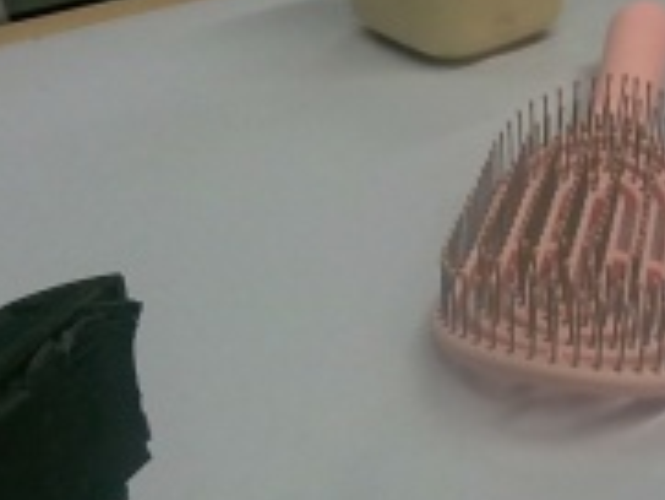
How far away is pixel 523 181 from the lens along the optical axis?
0.778 feet

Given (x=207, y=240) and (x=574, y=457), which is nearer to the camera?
(x=574, y=457)

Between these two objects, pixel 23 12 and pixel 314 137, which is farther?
pixel 23 12

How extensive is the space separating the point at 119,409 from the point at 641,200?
0.598 feet

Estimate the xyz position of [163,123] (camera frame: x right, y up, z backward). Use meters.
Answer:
(-0.065, 0.050, -0.332)

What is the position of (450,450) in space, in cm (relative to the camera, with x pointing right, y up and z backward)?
(2.7, -4.6, -18.1)

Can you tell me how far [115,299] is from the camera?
91 mm

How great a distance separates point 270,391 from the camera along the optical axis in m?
0.203

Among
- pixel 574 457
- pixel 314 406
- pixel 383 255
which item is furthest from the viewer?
pixel 383 255

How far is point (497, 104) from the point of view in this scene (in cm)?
32.1

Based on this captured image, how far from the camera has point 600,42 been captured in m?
0.367

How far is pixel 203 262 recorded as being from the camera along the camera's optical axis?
251 millimetres

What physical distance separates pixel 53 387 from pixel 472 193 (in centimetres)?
20.3

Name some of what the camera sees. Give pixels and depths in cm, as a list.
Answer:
- hairbrush (589, 233): 21.5 cm

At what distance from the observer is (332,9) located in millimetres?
429

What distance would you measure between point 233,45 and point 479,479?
0.279 m

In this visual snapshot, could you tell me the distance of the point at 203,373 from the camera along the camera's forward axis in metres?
0.211

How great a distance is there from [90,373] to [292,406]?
119 millimetres
